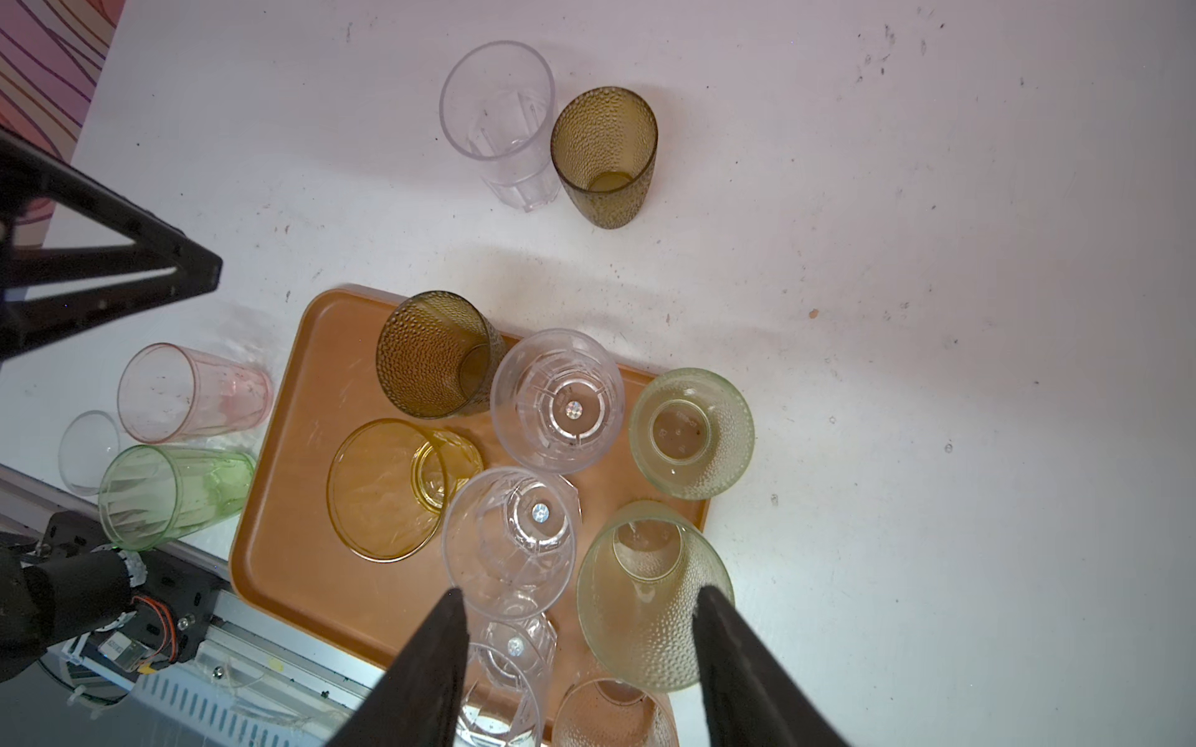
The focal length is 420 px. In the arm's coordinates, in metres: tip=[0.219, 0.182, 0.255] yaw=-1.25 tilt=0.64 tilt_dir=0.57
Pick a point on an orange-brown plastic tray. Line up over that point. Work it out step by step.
Orange-brown plastic tray: at (359, 602)
Where the gripper would land: (623, 489)
Error right in the picture ≈ -0.224 m
Error up in the picture ≈ -0.091 m
Picture right, in the arm's axes = (cos(yaw), sin(yaw)) = (cos(-1.25), sin(-1.25)) = (0.315, -0.949)
Picture up, in the arm's axes = (-sin(yaw), cos(yaw)) = (0.949, 0.315)
Move = error right × picture right + error up × picture up = -0.224 × (0.315, -0.949) + (-0.091) × (0.949, 0.315) = (-0.157, 0.184) m
Goal = tip + move = (0.219, 0.182) + (-0.157, 0.184) = (0.062, 0.366) m
Distance to move = √((-0.157)² + 0.184²) = 0.242 m
Lined up before moving (within 0.02 m)? 0.242 ≥ 0.02, so no
